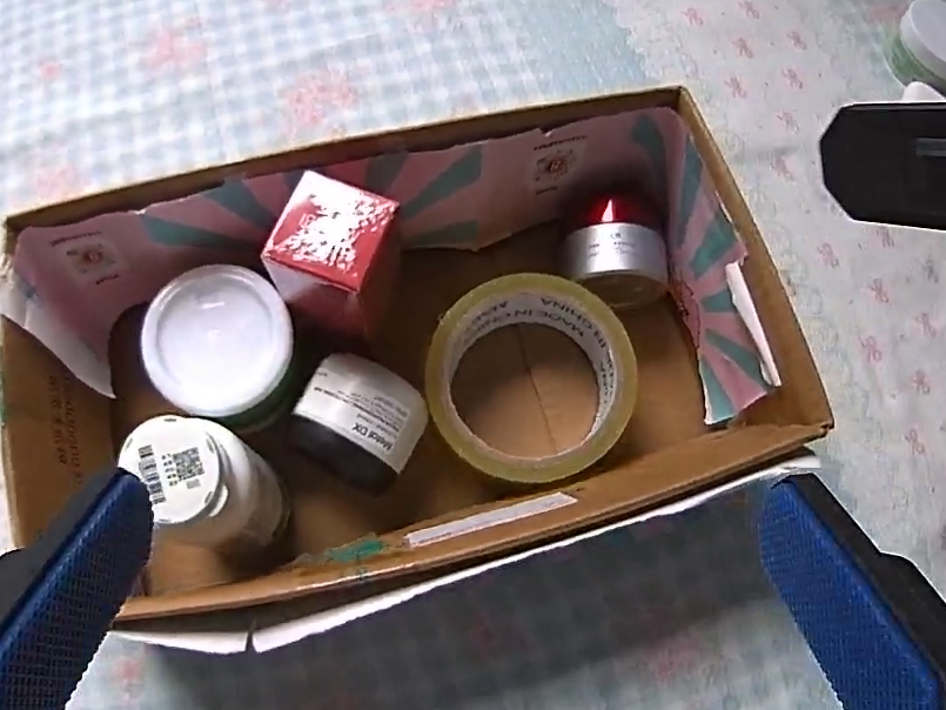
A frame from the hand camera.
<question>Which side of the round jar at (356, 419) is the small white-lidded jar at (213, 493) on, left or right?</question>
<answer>left</answer>
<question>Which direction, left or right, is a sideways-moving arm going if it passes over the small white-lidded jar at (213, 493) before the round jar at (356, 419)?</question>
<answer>right</answer>
